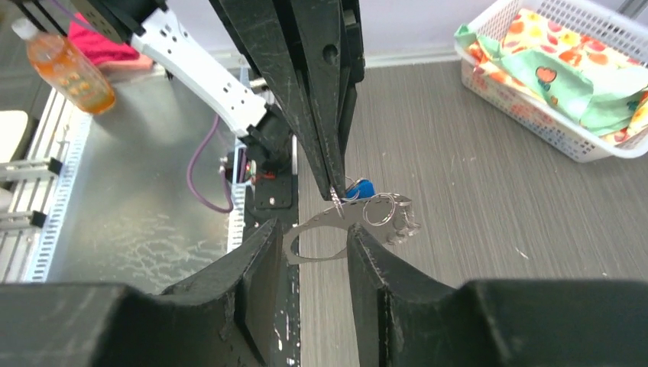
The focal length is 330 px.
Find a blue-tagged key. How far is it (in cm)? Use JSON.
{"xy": [361, 189], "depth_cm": 20.3}
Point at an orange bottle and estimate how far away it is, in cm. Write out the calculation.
Location: (66, 69)
Edges: (45, 81), (78, 49)
Apparent span = √((78 - 45)² + (81 - 49)²) = 46 px
Physical span ≈ 8.5 cm
Distance = focal length · physical span / apparent span = 330 · 8.5 / 46 = 61.0 cm
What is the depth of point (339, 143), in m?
0.20
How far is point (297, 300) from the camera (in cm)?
54.6
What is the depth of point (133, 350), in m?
0.04
